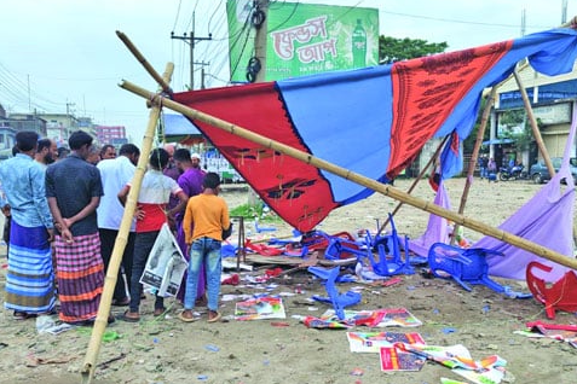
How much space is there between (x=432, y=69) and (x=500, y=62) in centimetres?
63

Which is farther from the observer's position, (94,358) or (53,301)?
(53,301)

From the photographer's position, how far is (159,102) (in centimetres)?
384

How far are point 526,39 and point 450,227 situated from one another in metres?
4.06

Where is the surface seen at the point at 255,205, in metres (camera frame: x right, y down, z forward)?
(-0.83, 0.36, 11.89)

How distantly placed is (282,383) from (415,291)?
8.29 ft

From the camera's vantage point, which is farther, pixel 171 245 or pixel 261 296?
pixel 261 296

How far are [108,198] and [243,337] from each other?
1.98m

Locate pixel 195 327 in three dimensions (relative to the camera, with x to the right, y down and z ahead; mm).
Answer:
(-825, 1206, 4133)

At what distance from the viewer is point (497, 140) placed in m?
30.2

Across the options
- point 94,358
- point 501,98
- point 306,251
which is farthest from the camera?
point 501,98

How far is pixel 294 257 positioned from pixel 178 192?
2.32 m

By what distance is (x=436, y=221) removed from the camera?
6783 mm

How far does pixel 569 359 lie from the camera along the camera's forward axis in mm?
3366

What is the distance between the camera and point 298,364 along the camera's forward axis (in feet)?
11.0

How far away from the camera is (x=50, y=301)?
4.40 metres

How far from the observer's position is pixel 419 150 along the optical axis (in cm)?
482

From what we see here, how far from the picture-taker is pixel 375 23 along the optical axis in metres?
17.8

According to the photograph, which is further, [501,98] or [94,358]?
[501,98]

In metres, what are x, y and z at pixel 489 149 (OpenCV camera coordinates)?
(13.63, -2.90, 32.26)

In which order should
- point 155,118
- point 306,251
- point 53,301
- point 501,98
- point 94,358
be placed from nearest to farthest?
1. point 94,358
2. point 155,118
3. point 53,301
4. point 306,251
5. point 501,98

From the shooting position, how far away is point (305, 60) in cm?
1675

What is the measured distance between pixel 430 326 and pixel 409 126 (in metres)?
1.87
